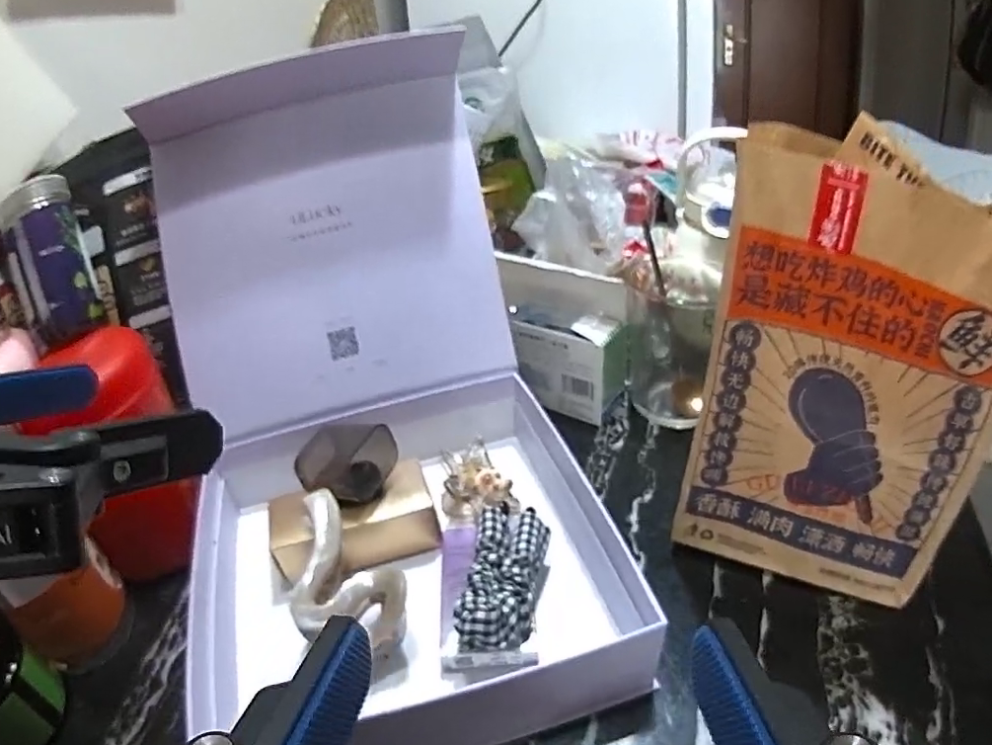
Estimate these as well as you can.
**Question:** If the image were rotated 180 degrees, which side would the brown paper bag at pixel (x=880, y=304) be on, left or right? Return JSON.
**Answer:** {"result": "left"}

**Question:** With columns numbered from the right edge, is the column shift that would bring the brown paper bag at pixel (x=880, y=304) to the centre negative or positive? Return JSON.
**Answer:** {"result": "positive"}

**Question:** Suppose a life-size photo of the black-and-white checked scrunchie at pixel (x=507, y=558) is scaled to the real-world size of the brown paper bag at pixel (x=880, y=304). Does it get enlarged? Return JSON.
**Answer:** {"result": "yes"}

